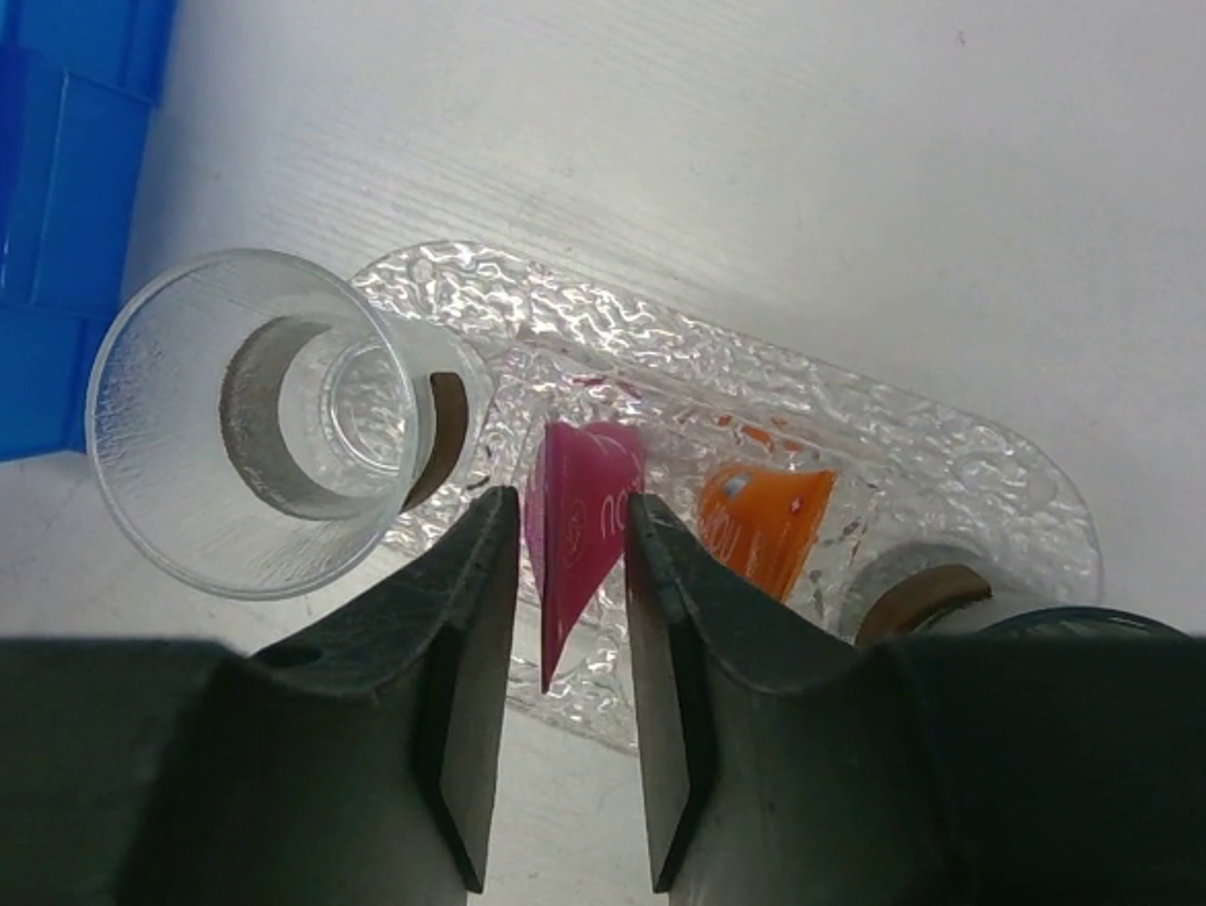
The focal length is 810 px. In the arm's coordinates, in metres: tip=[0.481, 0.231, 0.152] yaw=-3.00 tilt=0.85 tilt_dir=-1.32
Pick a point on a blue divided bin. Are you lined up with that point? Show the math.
Blue divided bin: at (50, 9)
Going straight down, the gripper lands at: (568, 511)
Error right in the image ~ -0.169 m
Error up in the image ~ 0.135 m
Image right, in the arm's axes = (cos(yaw), sin(yaw)) = (cos(-3.00), sin(-3.00)) = (-0.990, -0.141)
Image up, in the arm's axes = (-sin(yaw), cos(yaw)) = (0.141, -0.990)
Move = error right * image right + error up * image up = -0.169 * (-0.990, -0.141) + 0.135 * (0.141, -0.990) = (0.186, -0.110) m
New position = tip + move = (0.481, 0.231) + (0.186, -0.110) = (0.667, 0.121) m
Length of the move = sqrt(0.186**2 + (-0.110)**2) = 0.216 m
Lined up (within 0.02 m)? 0.216 >= 0.02, so no
